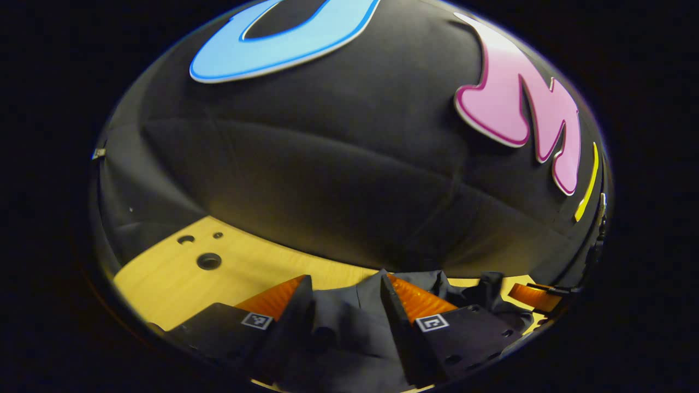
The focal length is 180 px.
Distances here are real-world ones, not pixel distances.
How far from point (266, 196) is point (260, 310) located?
0.19 metres

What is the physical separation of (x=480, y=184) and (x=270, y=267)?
36.7cm

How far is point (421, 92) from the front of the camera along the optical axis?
122 millimetres

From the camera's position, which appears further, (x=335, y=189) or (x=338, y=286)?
(x=338, y=286)

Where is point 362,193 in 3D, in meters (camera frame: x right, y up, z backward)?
(0.015, 0.008, -0.196)

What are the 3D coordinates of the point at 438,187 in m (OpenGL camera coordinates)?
(0.097, 0.016, -0.173)

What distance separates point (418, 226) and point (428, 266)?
11.6 cm

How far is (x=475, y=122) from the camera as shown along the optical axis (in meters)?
0.12

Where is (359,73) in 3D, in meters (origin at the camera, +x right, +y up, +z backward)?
(0.010, 0.133, -0.122)

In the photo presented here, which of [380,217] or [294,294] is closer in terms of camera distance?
[294,294]

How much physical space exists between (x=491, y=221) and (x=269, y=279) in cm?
37.1

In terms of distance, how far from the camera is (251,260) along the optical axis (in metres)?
0.29

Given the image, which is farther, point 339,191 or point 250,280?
point 250,280

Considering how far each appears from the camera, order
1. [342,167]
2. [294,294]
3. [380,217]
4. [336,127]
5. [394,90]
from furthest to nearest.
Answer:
[380,217] > [342,167] > [336,127] > [394,90] > [294,294]

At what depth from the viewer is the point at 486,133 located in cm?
12.3

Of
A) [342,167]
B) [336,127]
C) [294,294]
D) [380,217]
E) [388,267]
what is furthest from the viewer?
[388,267]

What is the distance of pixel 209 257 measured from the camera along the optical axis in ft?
0.81

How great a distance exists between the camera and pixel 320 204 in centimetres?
21.8

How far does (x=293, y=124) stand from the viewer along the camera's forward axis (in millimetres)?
161

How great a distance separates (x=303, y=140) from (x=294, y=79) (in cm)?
7.8

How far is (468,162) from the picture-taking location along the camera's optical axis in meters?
0.15

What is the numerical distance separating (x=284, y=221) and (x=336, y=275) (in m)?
0.15

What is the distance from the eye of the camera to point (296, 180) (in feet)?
0.66
